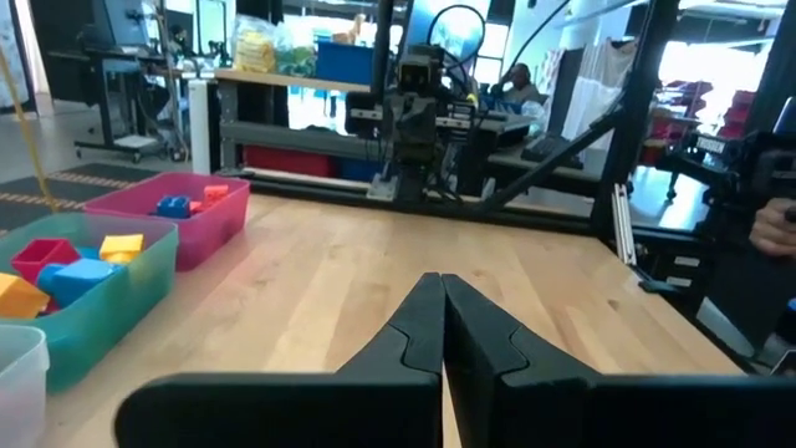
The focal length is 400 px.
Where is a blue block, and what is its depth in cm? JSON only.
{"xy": [175, 204], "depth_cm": 52.3}
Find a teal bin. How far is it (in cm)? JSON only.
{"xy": [90, 325], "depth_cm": 29.9}
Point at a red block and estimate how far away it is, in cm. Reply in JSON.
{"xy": [45, 250], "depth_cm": 36.5}
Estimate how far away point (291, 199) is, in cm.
69.5
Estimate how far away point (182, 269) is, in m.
0.45
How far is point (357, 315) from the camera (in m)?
0.41
